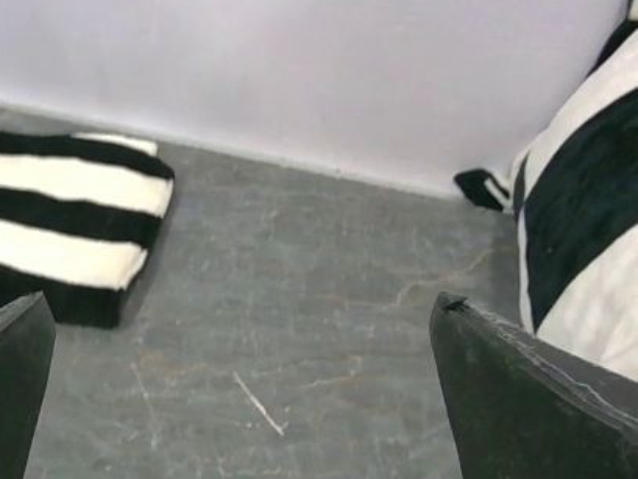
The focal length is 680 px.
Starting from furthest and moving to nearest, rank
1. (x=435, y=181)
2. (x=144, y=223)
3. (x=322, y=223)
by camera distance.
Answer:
(x=435, y=181), (x=322, y=223), (x=144, y=223)

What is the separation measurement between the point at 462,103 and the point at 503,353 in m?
0.645

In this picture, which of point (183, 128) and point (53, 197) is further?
point (183, 128)

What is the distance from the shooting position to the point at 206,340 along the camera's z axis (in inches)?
23.36

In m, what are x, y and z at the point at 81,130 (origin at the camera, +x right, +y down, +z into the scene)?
(-0.293, -0.135, 0.805)

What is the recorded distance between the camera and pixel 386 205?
74.9 cm

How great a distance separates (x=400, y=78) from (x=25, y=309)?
0.638m

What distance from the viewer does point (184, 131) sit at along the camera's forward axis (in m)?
0.815

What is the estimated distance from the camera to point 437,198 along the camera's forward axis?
0.766 meters

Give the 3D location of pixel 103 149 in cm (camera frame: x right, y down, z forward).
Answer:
(-23.2, -9.8, 70.6)

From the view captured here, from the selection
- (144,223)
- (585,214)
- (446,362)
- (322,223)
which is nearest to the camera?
(446,362)

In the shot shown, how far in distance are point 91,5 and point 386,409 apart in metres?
0.536

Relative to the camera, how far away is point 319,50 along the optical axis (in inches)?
28.25

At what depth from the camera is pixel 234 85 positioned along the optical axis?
0.766m

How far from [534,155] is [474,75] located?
0.347 ft

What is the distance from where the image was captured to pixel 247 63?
2.439 feet

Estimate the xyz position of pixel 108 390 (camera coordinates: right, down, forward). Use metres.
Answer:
(-0.175, 0.126, 0.546)

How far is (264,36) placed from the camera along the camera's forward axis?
2.358 ft

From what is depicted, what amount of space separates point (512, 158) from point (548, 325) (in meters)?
0.307

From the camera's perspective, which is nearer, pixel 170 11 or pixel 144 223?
pixel 144 223

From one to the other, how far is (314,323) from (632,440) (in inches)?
21.56

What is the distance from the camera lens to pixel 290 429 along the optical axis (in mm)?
543

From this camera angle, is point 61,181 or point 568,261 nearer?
point 568,261
